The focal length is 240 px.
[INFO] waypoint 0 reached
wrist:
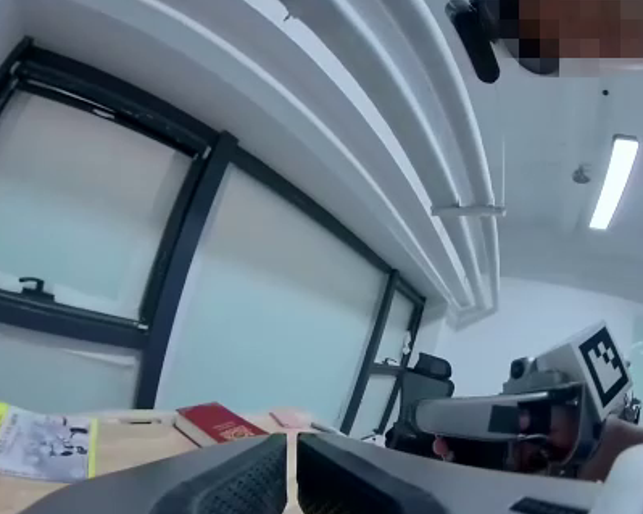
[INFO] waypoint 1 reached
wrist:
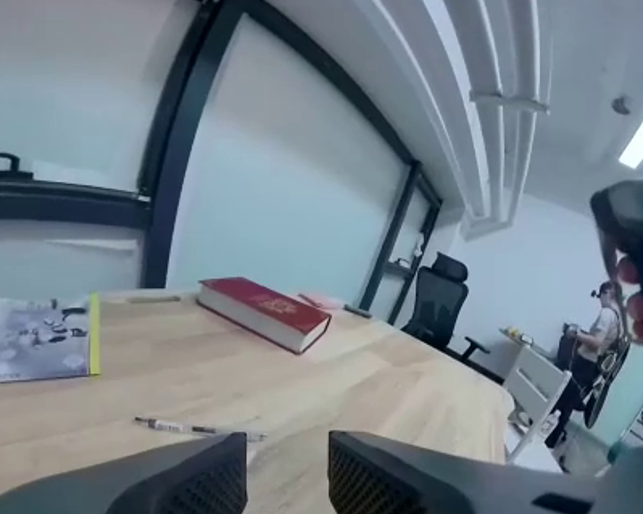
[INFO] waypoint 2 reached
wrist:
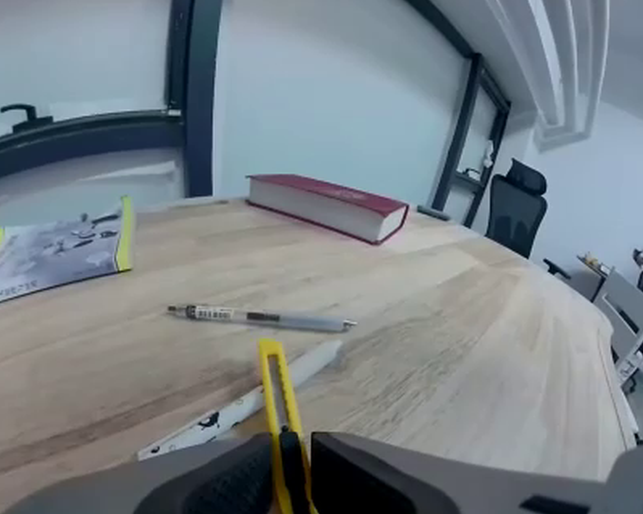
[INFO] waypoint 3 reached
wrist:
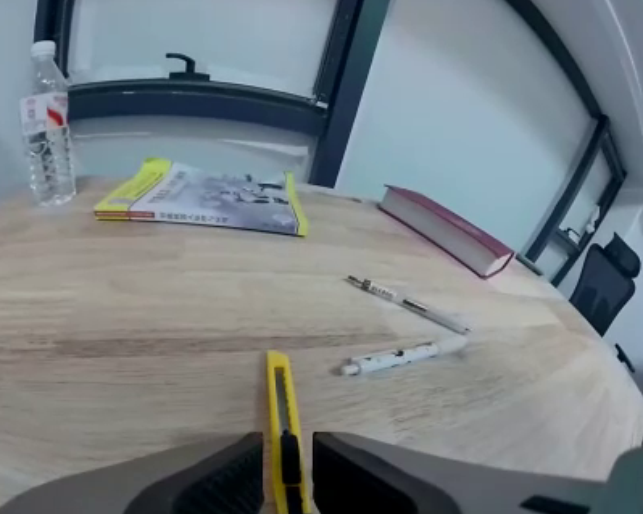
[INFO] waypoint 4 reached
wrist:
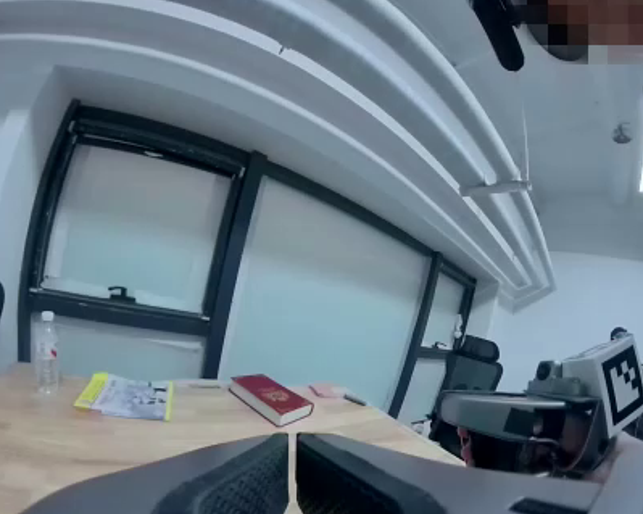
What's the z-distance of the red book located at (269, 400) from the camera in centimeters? It's roughly 68.3cm from the lens.
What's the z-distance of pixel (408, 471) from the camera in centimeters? 5.9cm from the camera.
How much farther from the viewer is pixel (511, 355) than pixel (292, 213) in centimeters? 141.9cm more distance.
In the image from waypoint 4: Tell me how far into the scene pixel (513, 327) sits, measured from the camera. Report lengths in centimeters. I'd say 301.8cm.
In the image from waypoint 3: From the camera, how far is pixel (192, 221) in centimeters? It's 26.4cm away.
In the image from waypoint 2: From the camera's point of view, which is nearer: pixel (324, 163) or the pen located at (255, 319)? Looks like the pen located at (255, 319).
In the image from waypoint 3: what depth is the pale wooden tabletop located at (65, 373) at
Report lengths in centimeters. The depth is 8.4cm.
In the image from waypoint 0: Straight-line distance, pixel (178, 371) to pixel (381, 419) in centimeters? I'd say 254.8cm.
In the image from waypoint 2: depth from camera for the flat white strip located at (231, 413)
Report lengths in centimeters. Roughly 9.8cm.
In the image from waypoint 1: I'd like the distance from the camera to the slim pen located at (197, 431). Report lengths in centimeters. It's roughly 18.5cm from the lens.
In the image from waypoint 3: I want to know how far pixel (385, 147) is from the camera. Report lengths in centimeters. It's 94.9cm away.
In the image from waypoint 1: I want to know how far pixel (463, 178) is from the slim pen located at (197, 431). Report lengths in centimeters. Approximately 282.5cm.
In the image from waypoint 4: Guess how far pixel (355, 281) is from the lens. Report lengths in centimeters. I'd say 170.8cm.
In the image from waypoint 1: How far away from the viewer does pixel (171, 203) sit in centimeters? 70.6cm.
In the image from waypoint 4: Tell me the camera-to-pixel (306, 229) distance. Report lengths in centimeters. Roughly 149.4cm from the viewpoint.
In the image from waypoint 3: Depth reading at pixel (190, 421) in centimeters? I'd say 9.3cm.
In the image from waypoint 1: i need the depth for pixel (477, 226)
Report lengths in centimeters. Looks like 329.3cm.
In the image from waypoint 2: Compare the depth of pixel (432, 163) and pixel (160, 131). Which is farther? Pixel (432, 163) is deeper.
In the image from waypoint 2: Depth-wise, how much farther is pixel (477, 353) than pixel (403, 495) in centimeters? My estimate is 14.7cm.
